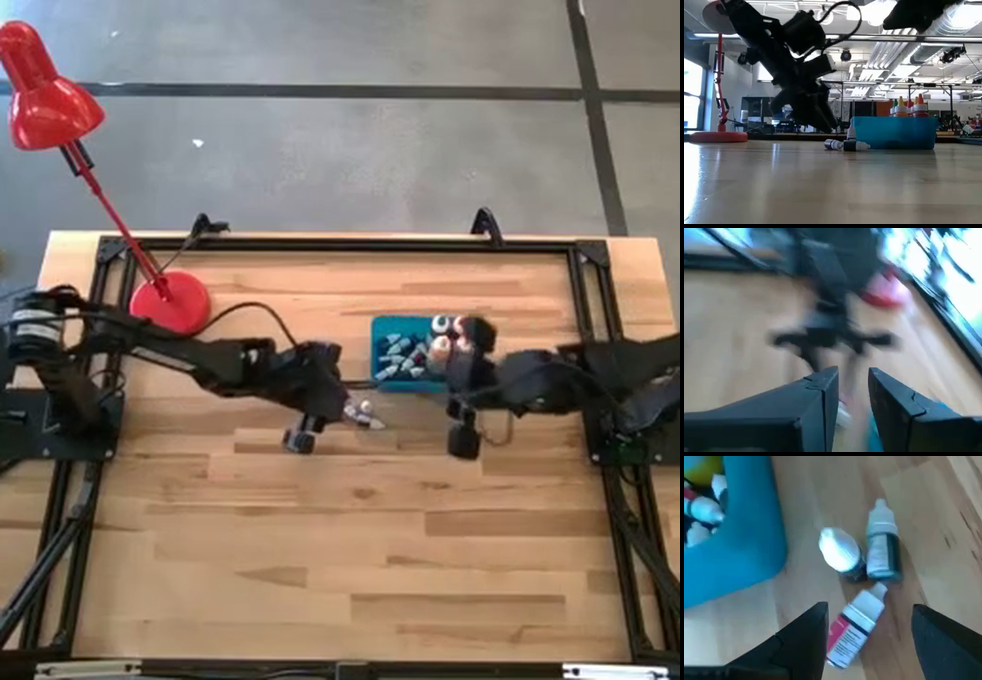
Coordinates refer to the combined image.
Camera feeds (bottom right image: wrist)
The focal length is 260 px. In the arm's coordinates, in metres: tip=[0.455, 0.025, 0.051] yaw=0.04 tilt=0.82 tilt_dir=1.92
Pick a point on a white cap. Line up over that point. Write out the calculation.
White cap: pixel (839, 552)
Spot straight below the gripper: (891, 632)
Gap right in the image ≈ -0.016 m
Gap up in the image ≈ 0.033 m
Image right, in the arm's axes = (cos(yaw), sin(yaw)) = (cos(0.04), sin(0.04)) = (0.999, 0.040)
Image up, in the arm's axes = (-sin(yaw), cos(yaw)) = (-0.040, 0.999)
Move = gap right × image right + gap up × image up = -0.016 × (0.999, 0.040) + 0.033 × (-0.040, 0.999) = (-0.017, 0.032) m
Target = tip + move = (0.455, 0.025) + (-0.017, 0.032) = (0.438, 0.057) m
Distance to move = √((-0.017)² + 0.032²) = 0.036 m
Already lined up (within 0.02 m)? 0.036 ≥ 0.02, so no
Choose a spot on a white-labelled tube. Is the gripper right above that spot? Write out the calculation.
White-labelled tube: pixel (851, 634)
Spot straight below the gripper: (891, 632)
Gap right in the image ≈ -0.016 m
Gap up in the image ≈ -0.003 m
Image right, in the arm's axes = (cos(yaw), sin(yaw)) = (cos(0.04), sin(0.04)) = (0.999, 0.040)
Image up, in the arm's axes = (-sin(yaw), cos(yaw)) = (-0.040, 0.999)
Move = gap right × image right + gap up × image up = -0.016 × (0.999, 0.040) + (-0.003) × (-0.040, 0.999) = (-0.016, -0.004) m
Target = tip + move = (0.455, 0.025) + (-0.016, -0.004) = (0.439, 0.021) m
Distance to move = √((-0.016)² + (-0.004)²) = 0.016 m
Lined up (within 0.02 m)? 0.016 < 0.02, so yes
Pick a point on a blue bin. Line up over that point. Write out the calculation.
Blue bin: pixel (744, 545)
Spot straight below the gripper: (891, 632)
Gap right in the image ≈ -0.065 m
Gap up in the image ≈ 0.042 m
Image right, in the arm's axes = (cos(yaw), sin(yaw)) = (cos(0.04), sin(0.04)) = (0.999, 0.040)
Image up, in the arm's axes = (-sin(yaw), cos(yaw)) = (-0.040, 0.999)
Move = gap right × image right + gap up × image up = -0.065 × (0.999, 0.040) + 0.042 × (-0.040, 0.999) = (-0.067, 0.039) m
Target = tip + move = (0.455, 0.025) + (-0.067, 0.039) = (0.388, 0.064) m
Distance to move = √((-0.067)² + 0.039²) = 0.078 m
Already lined up (within 0.02 m)? 0.078 ≥ 0.02, so no
